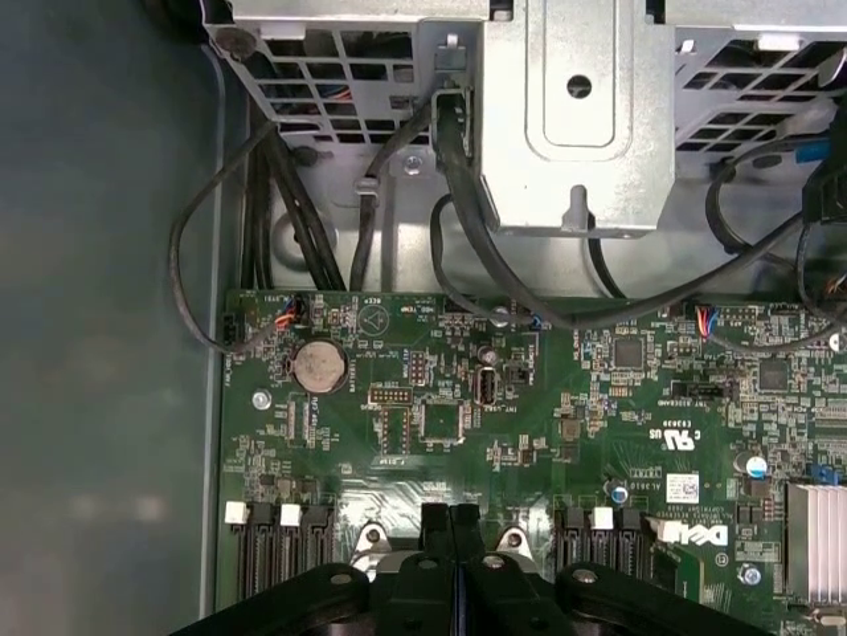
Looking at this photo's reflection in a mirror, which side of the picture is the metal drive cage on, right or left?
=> Left
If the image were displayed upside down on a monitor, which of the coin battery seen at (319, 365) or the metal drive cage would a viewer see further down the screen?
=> The metal drive cage
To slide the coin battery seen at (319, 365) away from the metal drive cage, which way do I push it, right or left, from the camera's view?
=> Left
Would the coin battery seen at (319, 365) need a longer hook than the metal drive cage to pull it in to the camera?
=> Yes
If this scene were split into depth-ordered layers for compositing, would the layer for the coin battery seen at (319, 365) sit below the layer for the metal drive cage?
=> Yes
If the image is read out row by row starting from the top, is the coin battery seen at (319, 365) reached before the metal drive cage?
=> No
